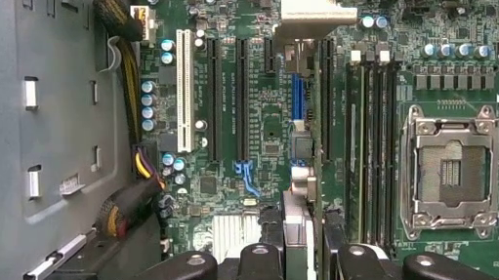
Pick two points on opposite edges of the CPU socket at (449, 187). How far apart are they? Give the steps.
Real size ~ 8.3 cm
Opposite edges: (449, 118), (449, 228)
Apparent size = 228 - 118 = 110 px
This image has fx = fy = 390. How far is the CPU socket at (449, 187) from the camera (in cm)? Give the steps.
Distance = focal length * real size / apparent size = 390 * 8.3 / 110 = 29.4 cm
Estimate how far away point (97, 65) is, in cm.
22.7
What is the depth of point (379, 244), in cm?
28.7
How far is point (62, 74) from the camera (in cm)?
18.8
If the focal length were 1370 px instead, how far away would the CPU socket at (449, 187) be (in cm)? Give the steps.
Distance = focal length * real size / apparent size = 1370 * 8.3 / 110 = 103.4 cm
